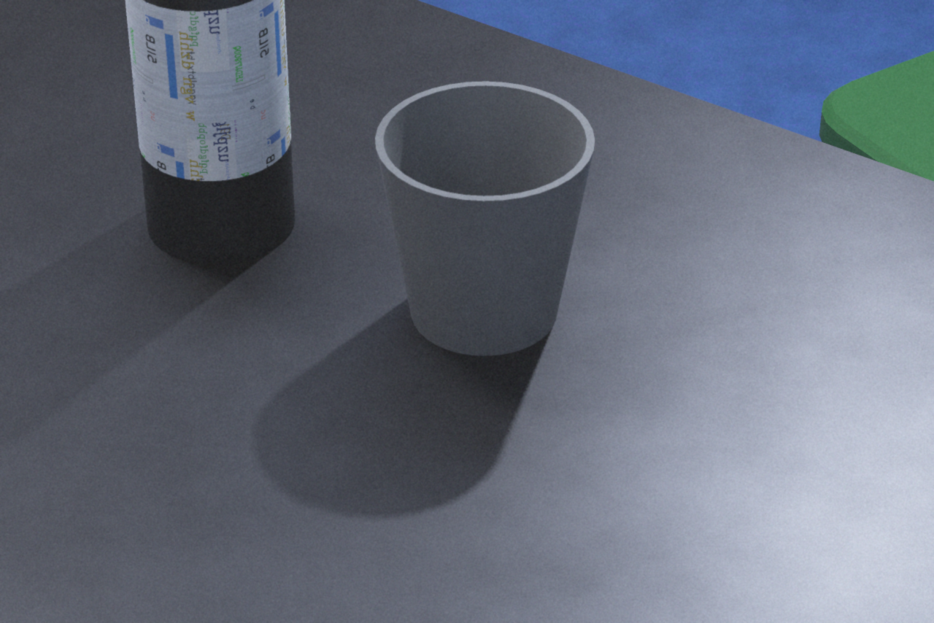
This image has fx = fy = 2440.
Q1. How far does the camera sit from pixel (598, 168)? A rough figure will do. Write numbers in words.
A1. One hundred two centimetres.

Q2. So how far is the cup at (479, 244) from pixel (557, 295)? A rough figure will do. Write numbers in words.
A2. Five centimetres.

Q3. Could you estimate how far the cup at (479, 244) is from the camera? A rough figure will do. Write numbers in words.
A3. Eighty-eight centimetres.

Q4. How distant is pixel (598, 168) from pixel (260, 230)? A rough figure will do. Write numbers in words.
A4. Fifteen centimetres.

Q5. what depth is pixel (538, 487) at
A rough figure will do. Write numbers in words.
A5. Eighty-six centimetres.

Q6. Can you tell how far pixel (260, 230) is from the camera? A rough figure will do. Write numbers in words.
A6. Ninety-seven centimetres.

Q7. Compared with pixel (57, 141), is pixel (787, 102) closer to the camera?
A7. No.

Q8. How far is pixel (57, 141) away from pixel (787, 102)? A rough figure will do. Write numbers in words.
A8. One hundred fifty centimetres.

